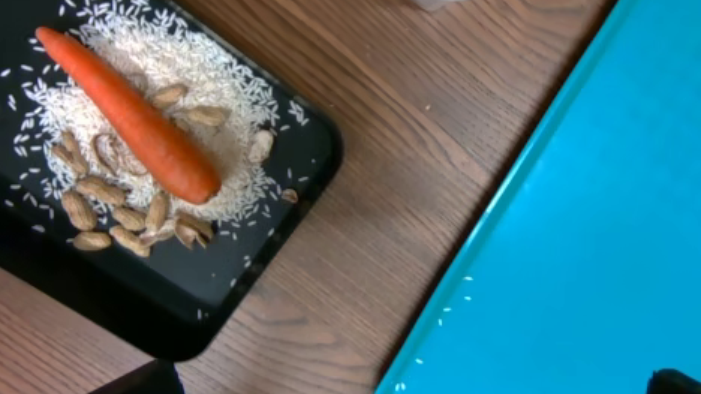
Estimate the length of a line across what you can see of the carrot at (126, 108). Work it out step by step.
Physical size: about 13.0 cm
Opposite edges: (57, 32), (208, 198)
Size in the image = sqrt((208 - 57)^2 + (198 - 32)^2) = 224 px
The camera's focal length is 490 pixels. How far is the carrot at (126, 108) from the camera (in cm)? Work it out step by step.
Depth = focal length * physical size / size in the image = 490 * 13.0 / 224 = 28.4 cm
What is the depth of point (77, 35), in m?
0.287
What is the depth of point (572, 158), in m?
0.332
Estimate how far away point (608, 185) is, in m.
0.338
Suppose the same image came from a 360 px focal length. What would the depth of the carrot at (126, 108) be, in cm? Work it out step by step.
Depth = focal length * physical size / size in the image = 360 * 13.0 / 224 = 20.9 cm
